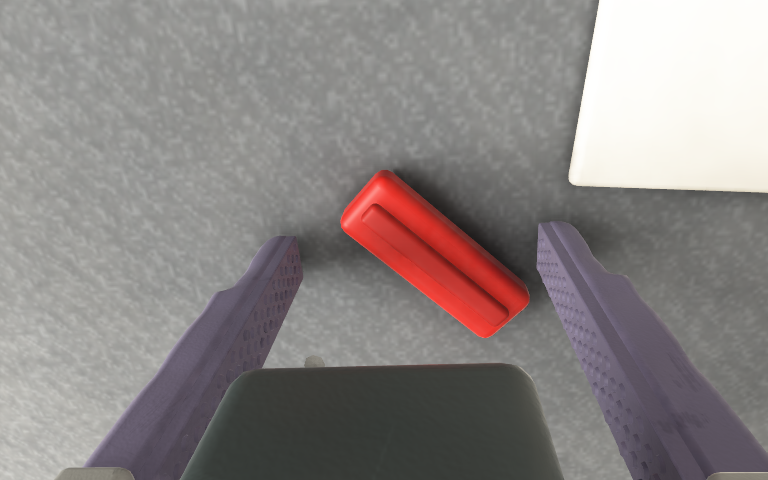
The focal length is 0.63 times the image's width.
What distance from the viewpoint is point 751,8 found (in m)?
0.131

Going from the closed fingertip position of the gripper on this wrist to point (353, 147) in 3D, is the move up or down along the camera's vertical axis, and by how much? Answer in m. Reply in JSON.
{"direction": "up", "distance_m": 0.034}

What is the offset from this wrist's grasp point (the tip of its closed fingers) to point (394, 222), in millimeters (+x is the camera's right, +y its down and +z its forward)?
(-8, -9, -16)

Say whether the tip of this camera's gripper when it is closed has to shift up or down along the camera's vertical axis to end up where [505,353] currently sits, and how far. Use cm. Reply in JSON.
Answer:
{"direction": "down", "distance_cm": 4.0}

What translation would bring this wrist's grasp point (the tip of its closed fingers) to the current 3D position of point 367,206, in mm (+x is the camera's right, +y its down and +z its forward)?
(-16, -14, -15)

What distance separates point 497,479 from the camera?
3.7 cm

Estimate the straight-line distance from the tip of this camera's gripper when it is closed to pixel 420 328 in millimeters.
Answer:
36

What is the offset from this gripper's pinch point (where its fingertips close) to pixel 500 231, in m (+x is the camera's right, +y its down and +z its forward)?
(0.029, -0.007, 0.000)

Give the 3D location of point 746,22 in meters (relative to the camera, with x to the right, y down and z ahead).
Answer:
(0.098, -0.059, 0.132)

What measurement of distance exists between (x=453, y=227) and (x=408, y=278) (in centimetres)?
2.3

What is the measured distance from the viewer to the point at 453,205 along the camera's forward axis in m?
0.166

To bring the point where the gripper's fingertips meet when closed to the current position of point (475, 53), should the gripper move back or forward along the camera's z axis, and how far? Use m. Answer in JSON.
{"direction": "back", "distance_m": 0.023}

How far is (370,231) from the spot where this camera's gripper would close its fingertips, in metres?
0.020

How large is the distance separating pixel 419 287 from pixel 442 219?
2.4 cm

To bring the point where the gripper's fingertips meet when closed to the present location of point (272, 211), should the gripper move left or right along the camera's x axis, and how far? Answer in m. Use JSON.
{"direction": "left", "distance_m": 0.050}

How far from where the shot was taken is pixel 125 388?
0.211 meters

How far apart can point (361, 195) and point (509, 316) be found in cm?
6.5

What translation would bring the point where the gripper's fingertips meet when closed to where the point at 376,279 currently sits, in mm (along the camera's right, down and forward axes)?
(-14, 11, 12)

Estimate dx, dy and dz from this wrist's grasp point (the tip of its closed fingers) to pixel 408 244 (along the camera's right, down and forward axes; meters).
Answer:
(-0.003, -0.002, -0.014)

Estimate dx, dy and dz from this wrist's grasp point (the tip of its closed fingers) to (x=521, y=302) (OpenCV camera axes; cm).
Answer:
(3.5, 1.7, -0.5)
